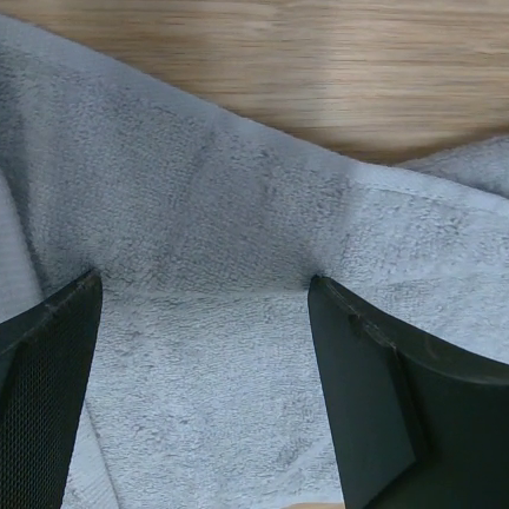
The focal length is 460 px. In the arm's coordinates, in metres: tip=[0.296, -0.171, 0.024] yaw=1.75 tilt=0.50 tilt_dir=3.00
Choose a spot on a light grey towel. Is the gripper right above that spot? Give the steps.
Light grey towel: at (206, 215)
Going straight down, the gripper lands at: (204, 272)
Gap right in the picture: about 0.001 m
Gap up in the picture: about 0.020 m
Picture right, in the arm's axes = (cos(yaw), sin(yaw)) = (cos(1.75), sin(1.75)) = (-0.178, 0.984)
Picture up, in the arm's axes = (-sin(yaw), cos(yaw)) = (-0.984, -0.178)
Move = gap right * picture right + gap up * picture up = 0.001 * (-0.178, 0.984) + 0.020 * (-0.984, -0.178) = (-0.020, -0.003) m
Target = tip + move = (0.296, -0.171) + (-0.020, -0.003) = (0.276, -0.174) m
Distance to move = sqrt((-0.020)^2 + (-0.003)^2) = 0.02022 m
Lined up (within 0.02 m)? 0.02022 >= 0.02, so no
